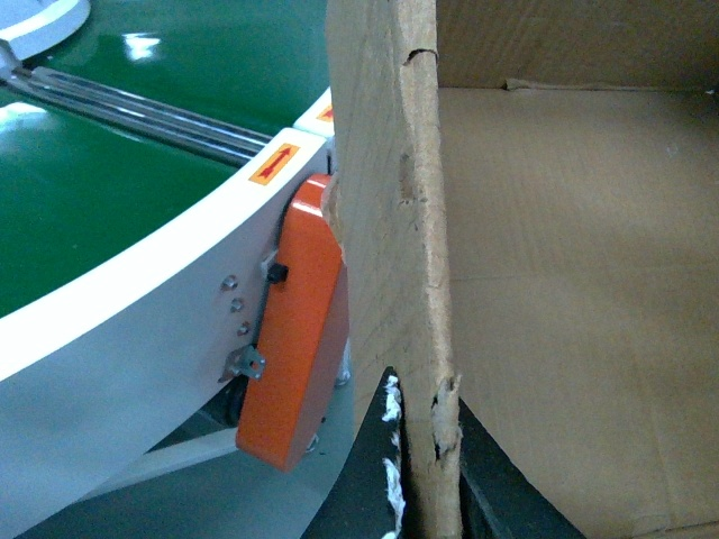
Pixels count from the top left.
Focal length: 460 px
estimated 3D distance, pixel [408, 309] to pixel [249, 357] - 0.47 metres.
depth offset pixel [167, 121] relative to pixel [408, 309] - 0.53 metres.
distance pixel [471, 347] to pixel [654, 24] - 0.24 metres.
distance between pixel [167, 121] and pixel [640, 173] - 0.56 metres.
more distant: pixel [249, 357] or pixel [471, 347] - Pixel [249, 357].
sensor-to-pixel [654, 24] distance - 0.29 metres.
closest to lens, pixel [517, 295] or pixel [640, 173] - Pixel [517, 295].
